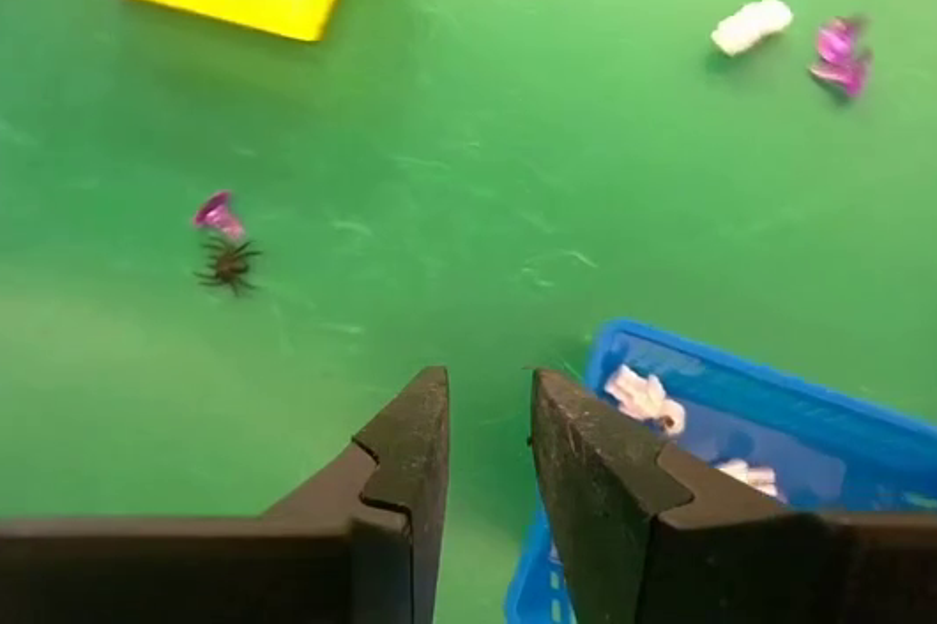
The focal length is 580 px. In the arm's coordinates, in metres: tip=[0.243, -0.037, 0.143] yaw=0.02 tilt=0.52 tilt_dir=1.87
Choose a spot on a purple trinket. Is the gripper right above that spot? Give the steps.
Purple trinket: at (842, 52)
Going straight down, the gripper lands at: (524, 392)
Error right in the picture ≈ 0.150 m
Error up in the picture ≈ 0.158 m
Picture right, in the arm's axes = (cos(yaw), sin(yaw)) = (cos(0.02), sin(0.02)) = (1.000, 0.020)
Picture up, in the arm's axes = (-sin(yaw), cos(yaw)) = (-0.020, 1.000)
Move = error right * picture right + error up * picture up = 0.150 * (1.000, 0.020) + 0.158 * (-0.020, 1.000) = (0.147, 0.161) m
New position = tip + move = (0.243, -0.037) + (0.147, 0.161) = (0.390, 0.124) m
Distance to move = sqrt(0.147^2 + 0.161^2) = 0.218 m
Lined up (within 0.02 m)? 0.218 >= 0.02, so no
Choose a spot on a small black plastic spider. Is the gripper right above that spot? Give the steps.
Small black plastic spider: at (225, 262)
Going straight down, the gripper lands at: (524, 392)
Error right in the picture ≈ -0.146 m
Error up in the picture ≈ 0.063 m
Picture right, in the arm's axes = (cos(yaw), sin(yaw)) = (cos(0.02), sin(0.02)) = (1.000, 0.020)
Picture up, in the arm's axes = (-sin(yaw), cos(yaw)) = (-0.020, 1.000)
Move = error right * picture right + error up * picture up = -0.146 * (1.000, 0.020) + 0.063 * (-0.020, 1.000) = (-0.147, 0.060) m
New position = tip + move = (0.243, -0.037) + (-0.147, 0.060) = (0.096, 0.023) m
Distance to move = sqrt((-0.147)^2 + 0.060^2) = 0.159 m
Lined up (within 0.02 m)? 0.159 >= 0.02, so no
